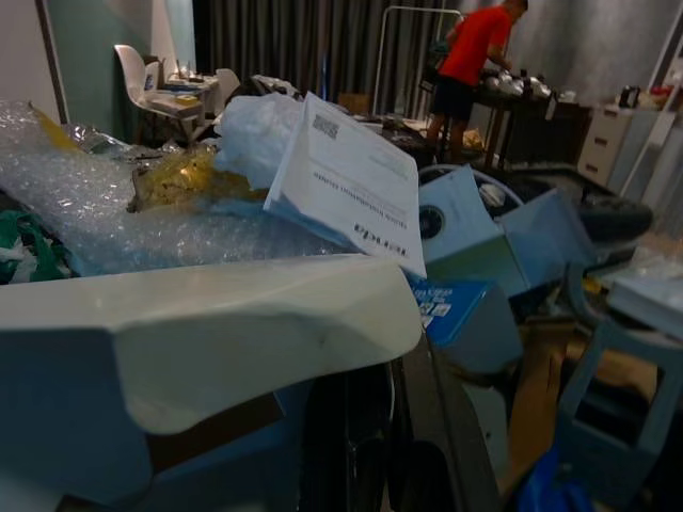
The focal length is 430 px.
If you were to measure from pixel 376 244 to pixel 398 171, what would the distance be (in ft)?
0.340

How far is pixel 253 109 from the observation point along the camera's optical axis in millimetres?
297

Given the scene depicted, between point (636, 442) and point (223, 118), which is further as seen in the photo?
point (223, 118)

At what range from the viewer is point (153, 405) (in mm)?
63

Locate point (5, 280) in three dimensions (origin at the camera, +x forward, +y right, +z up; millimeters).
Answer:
(216, -168, -14)

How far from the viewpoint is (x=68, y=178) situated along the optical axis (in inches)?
10.85

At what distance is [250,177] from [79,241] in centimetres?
9.7

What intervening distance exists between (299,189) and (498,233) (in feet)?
0.431

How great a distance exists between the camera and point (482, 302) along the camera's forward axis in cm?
21.2

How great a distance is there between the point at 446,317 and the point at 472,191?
11.1cm

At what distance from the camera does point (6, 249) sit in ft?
0.716

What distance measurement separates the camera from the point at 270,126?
27.3 cm

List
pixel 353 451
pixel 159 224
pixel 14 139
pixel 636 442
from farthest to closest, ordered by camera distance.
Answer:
pixel 14 139 > pixel 159 224 > pixel 636 442 > pixel 353 451

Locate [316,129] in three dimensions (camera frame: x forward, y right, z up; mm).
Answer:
(278, -16, 78)

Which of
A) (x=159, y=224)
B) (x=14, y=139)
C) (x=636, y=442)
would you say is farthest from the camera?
(x=14, y=139)

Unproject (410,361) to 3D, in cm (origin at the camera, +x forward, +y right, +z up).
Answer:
(7.5, 1.2, -1.9)

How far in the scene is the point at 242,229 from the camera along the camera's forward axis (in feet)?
0.785

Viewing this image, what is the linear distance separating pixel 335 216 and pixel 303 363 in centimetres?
15.8

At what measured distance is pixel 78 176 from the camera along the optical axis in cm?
28.1

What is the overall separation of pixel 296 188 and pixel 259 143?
6.0 cm

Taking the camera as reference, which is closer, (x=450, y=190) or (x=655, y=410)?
(x=655, y=410)

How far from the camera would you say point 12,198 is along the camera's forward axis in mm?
252

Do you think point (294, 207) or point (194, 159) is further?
point (194, 159)
